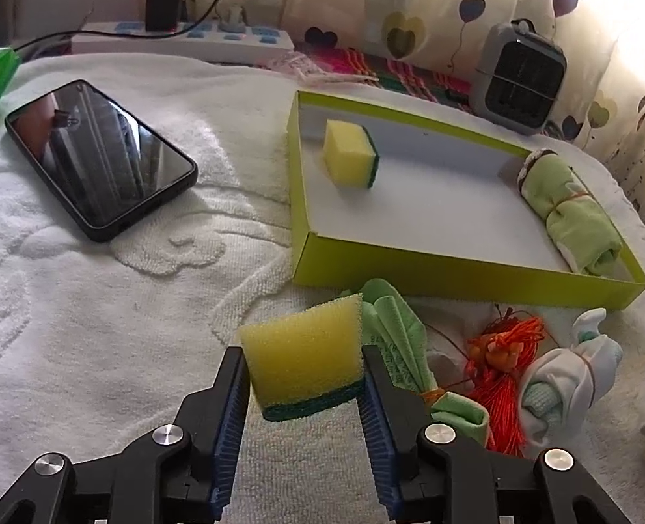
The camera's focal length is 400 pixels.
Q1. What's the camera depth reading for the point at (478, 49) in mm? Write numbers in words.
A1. Five hundred eight millimetres

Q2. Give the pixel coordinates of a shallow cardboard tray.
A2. (464, 278)

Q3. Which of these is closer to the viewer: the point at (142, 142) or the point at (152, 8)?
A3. The point at (142, 142)

